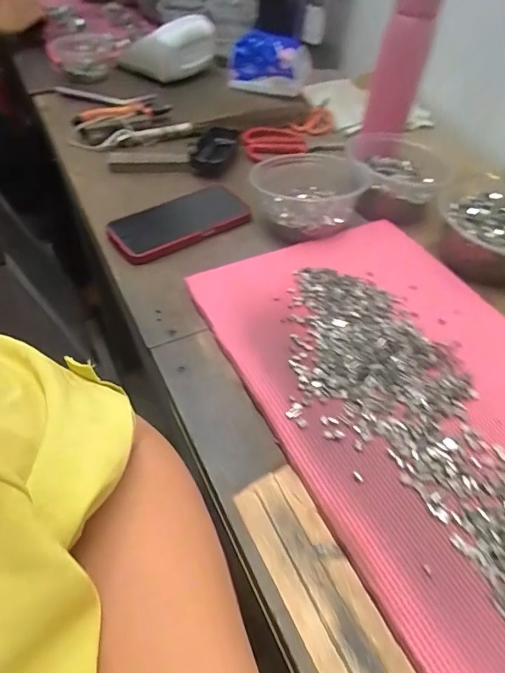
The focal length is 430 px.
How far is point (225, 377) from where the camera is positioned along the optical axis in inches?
15.03

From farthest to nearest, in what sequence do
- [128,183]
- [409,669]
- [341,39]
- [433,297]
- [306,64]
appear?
[341,39] → [306,64] → [128,183] → [433,297] → [409,669]

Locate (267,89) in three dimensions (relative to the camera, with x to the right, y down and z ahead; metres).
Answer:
(0.027, -0.452, 0.787)

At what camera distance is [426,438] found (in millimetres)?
334

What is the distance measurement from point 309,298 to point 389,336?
0.086 m

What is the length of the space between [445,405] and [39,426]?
0.992 ft

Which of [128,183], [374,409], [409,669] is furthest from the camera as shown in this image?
[128,183]

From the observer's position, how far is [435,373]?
1.228ft

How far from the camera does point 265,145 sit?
2.163 ft

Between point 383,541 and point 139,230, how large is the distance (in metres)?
0.426

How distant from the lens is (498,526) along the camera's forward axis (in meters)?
0.291

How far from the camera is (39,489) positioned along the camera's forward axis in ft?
0.538

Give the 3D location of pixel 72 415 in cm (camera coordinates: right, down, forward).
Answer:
(-8.1, 3.5, 19.3)

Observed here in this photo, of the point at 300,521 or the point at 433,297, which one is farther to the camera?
the point at 433,297

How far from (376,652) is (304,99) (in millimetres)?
783

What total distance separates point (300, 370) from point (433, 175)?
15.10 inches

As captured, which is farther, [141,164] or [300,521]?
[141,164]

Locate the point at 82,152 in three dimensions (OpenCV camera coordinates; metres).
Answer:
(-0.262, -0.283, 0.662)

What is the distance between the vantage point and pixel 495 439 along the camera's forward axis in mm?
336

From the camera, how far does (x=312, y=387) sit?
1.180ft

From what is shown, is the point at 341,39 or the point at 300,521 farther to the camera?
the point at 341,39

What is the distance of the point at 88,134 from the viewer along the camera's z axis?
2.125 feet

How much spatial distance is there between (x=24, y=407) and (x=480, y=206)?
527 mm
